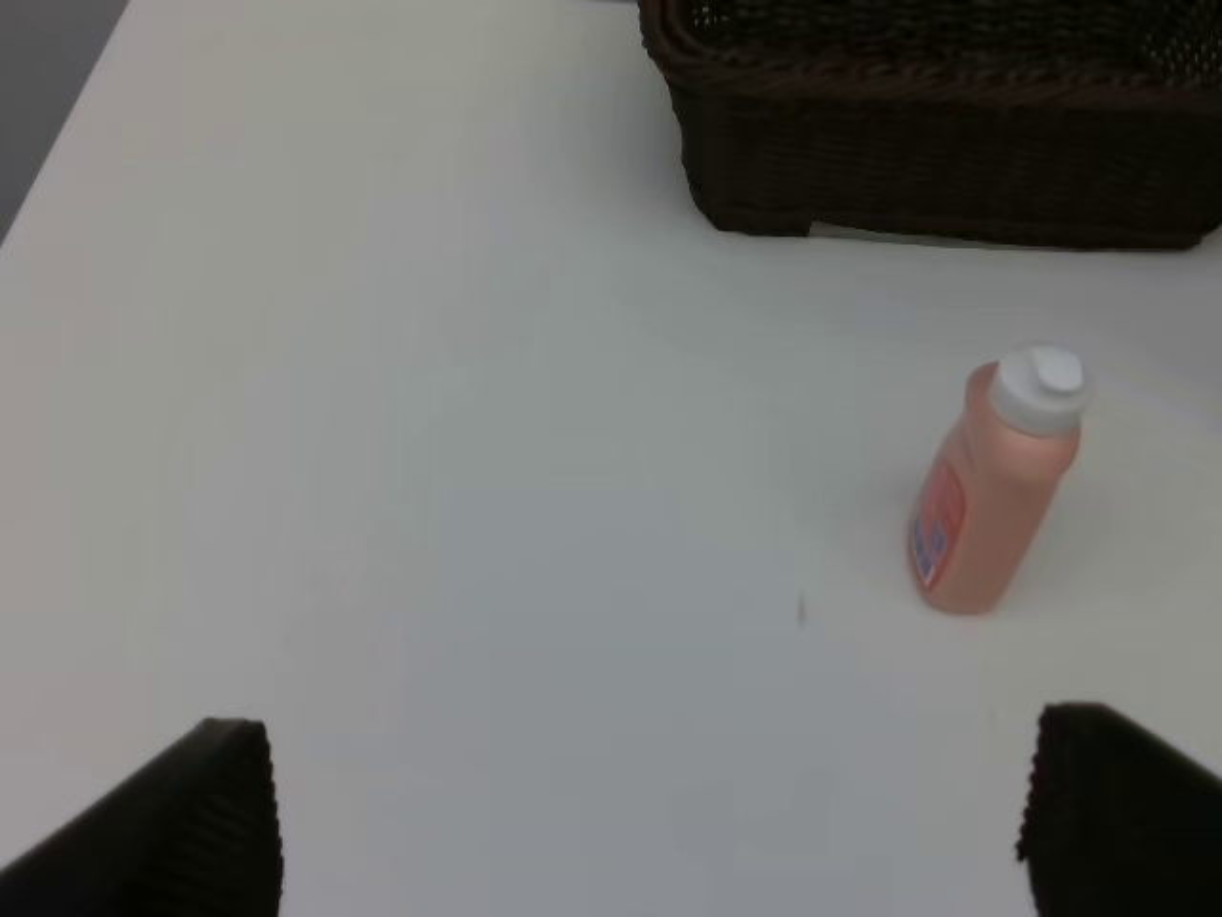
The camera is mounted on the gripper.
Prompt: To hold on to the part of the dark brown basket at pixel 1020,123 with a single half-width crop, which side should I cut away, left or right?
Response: left

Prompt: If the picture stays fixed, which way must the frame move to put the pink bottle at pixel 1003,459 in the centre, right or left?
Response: right

